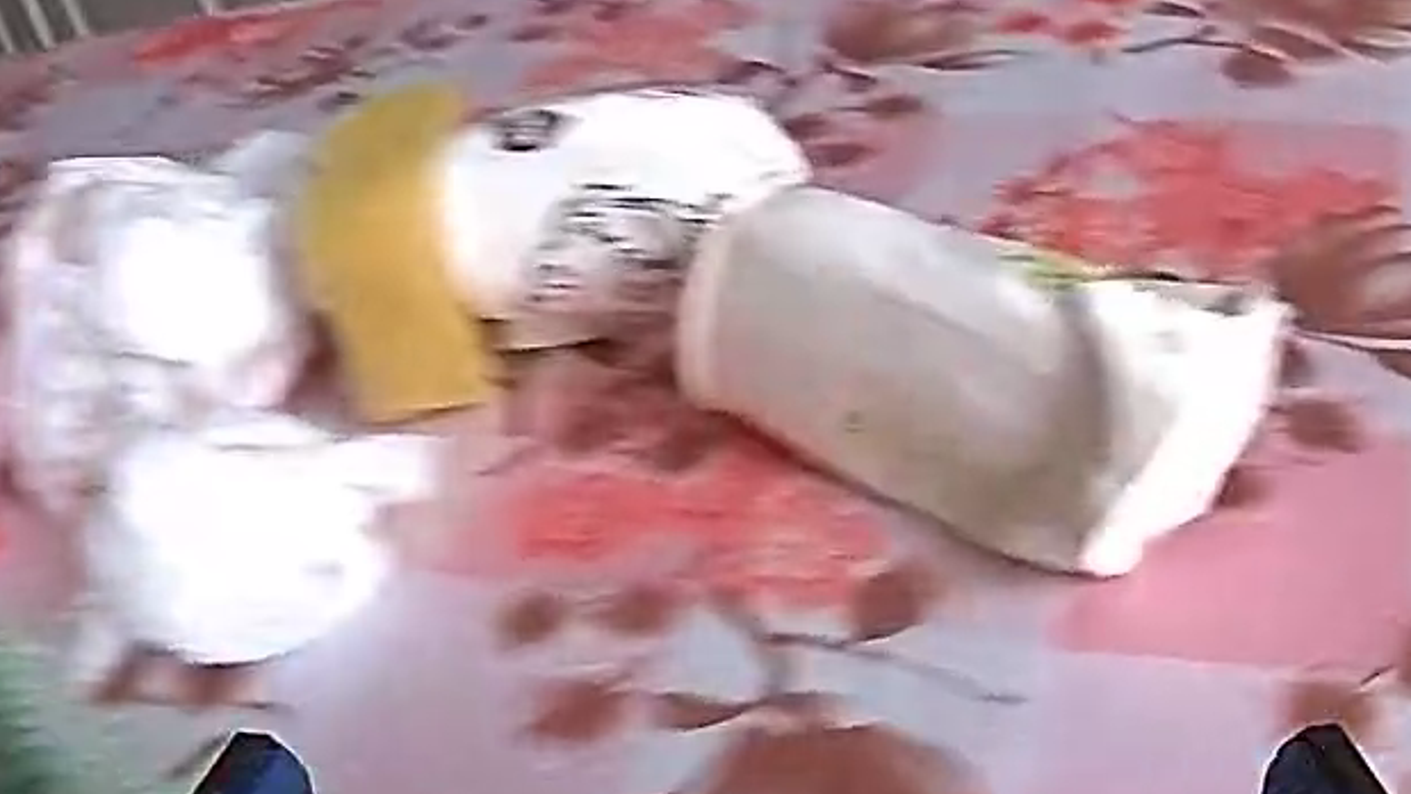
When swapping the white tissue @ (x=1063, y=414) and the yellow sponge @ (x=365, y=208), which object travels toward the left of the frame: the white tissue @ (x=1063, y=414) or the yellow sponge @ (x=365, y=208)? the white tissue
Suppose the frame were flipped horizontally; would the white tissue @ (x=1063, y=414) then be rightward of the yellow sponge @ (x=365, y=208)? no
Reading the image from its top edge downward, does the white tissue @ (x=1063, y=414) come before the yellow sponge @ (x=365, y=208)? no
